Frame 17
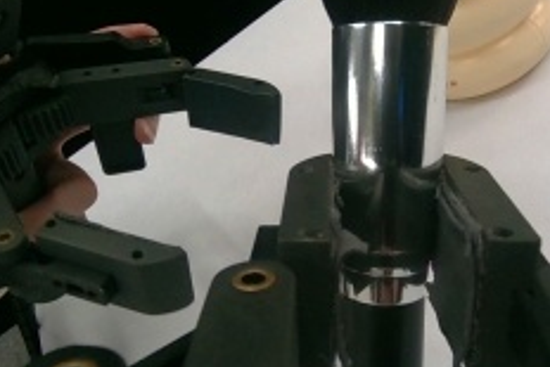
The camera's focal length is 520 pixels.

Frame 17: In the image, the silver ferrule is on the right.
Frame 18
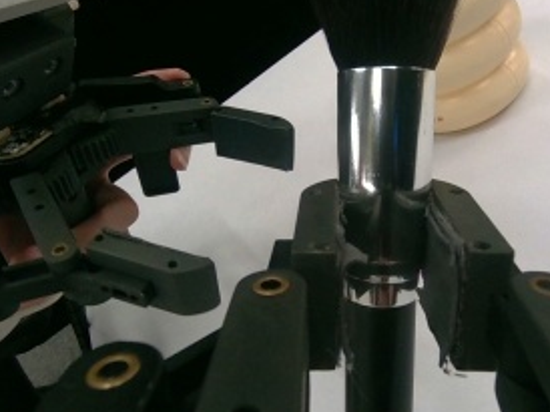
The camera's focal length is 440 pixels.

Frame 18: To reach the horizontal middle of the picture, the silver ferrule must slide left.
